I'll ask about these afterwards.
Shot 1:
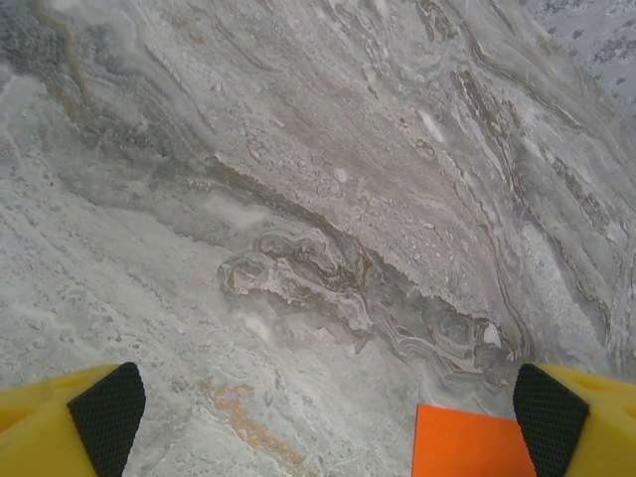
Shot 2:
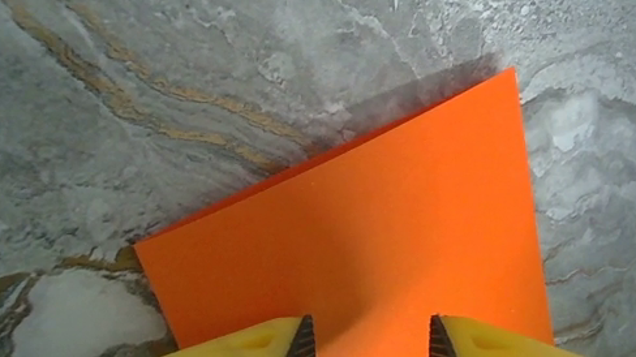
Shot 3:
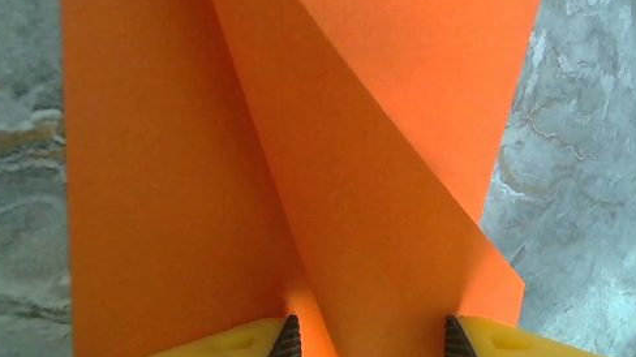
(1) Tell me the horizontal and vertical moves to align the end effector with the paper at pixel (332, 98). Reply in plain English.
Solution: The end effector points straight at the paper at pixel (332, 98) after shifting 0.6 cm to the left and 4.7 cm up.
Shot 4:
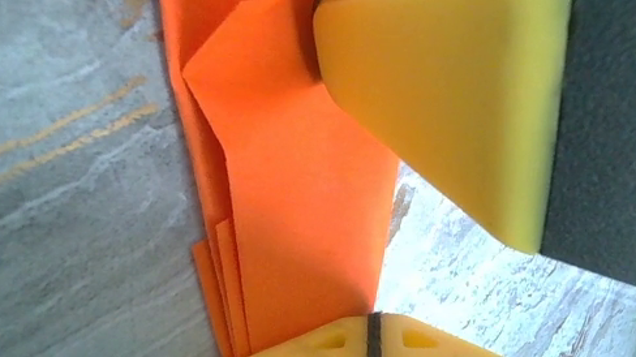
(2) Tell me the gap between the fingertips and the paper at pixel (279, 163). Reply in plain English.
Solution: The gap between the jaw tips and the paper at pixel (279, 163) is about 4.0 cm.
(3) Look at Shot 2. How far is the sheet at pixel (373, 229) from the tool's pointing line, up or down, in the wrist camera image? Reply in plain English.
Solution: In the gripper frame, the vertical correction needed to align with the sheet at pixel (373, 229) is 0.9 cm up.
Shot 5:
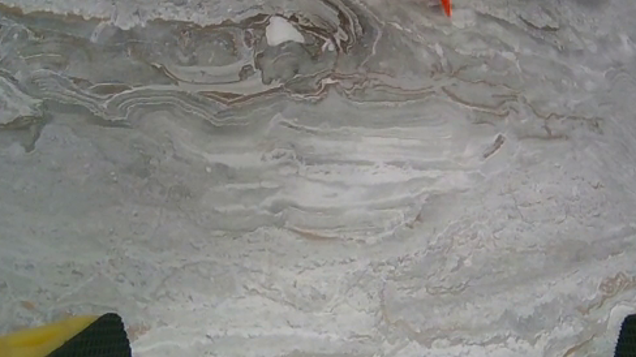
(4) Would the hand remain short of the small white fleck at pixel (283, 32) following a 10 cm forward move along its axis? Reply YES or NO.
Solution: YES
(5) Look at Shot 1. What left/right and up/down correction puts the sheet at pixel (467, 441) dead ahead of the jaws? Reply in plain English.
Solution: You point straight at the sheet at pixel (467, 441) after moving 10.0 cm to the right and 17.7 cm down.
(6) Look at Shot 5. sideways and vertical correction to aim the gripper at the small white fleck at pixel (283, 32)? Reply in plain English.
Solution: Before approaching the small white fleck at pixel (283, 32), the arm must first move 4.9 cm to the left and 0.9 cm up.
